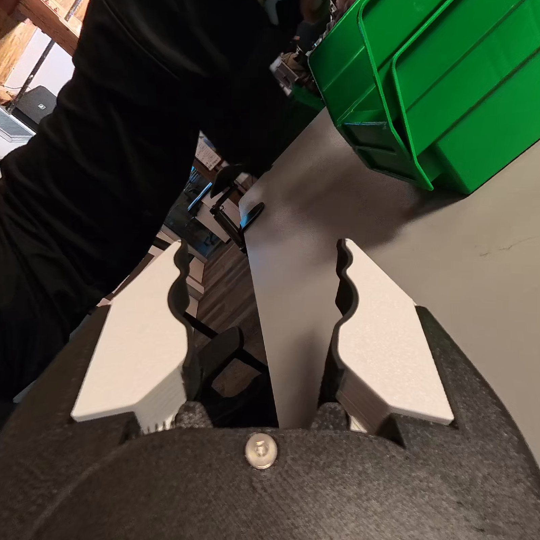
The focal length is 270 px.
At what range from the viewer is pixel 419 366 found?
0.240ft

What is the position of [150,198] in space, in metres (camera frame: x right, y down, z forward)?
(-0.112, -0.068, 0.250)

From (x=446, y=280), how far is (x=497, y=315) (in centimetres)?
3.3

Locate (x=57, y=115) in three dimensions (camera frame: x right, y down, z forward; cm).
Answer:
(-16.9, -12.3, 20.7)

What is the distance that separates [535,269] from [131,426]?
0.170m

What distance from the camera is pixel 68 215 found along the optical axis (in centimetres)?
24.2

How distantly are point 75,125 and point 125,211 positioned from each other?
7.5 centimetres

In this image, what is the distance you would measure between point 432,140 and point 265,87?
85.1 centimetres

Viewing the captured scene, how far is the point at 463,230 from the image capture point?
0.169 m

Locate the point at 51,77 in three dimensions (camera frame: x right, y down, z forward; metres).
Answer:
(-2.825, -2.493, 3.366)

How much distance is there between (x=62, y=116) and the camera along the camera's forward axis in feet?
0.672

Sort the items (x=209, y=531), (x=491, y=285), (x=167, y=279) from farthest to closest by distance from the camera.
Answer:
(x=491, y=285), (x=167, y=279), (x=209, y=531)

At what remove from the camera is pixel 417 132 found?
0.498 ft

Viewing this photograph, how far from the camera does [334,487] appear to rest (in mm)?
48

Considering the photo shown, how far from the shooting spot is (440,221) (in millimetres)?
187

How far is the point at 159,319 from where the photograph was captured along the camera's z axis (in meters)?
0.082

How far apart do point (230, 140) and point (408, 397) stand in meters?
0.853

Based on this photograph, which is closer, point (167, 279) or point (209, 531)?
point (209, 531)

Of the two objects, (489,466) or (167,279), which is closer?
(489,466)

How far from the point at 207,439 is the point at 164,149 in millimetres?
238

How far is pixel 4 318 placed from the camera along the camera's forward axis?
234mm

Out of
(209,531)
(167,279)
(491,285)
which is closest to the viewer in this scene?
(209,531)

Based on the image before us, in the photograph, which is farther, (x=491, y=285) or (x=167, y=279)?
(x=491, y=285)
